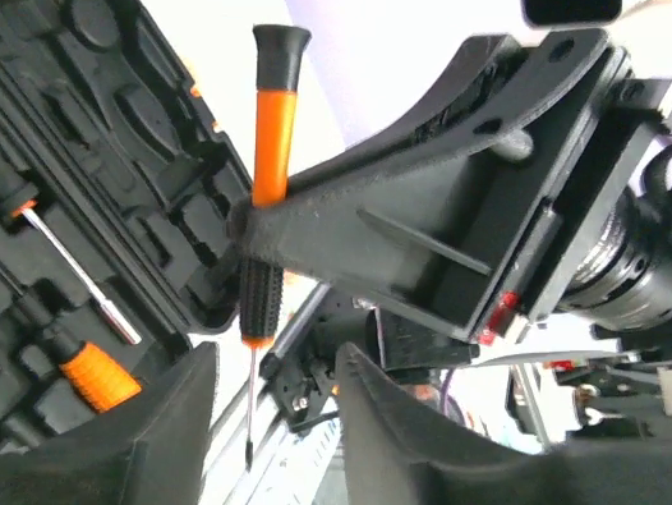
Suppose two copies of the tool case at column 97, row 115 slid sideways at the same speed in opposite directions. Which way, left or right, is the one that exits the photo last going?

Right

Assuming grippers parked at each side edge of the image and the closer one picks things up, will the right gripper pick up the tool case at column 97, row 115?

No

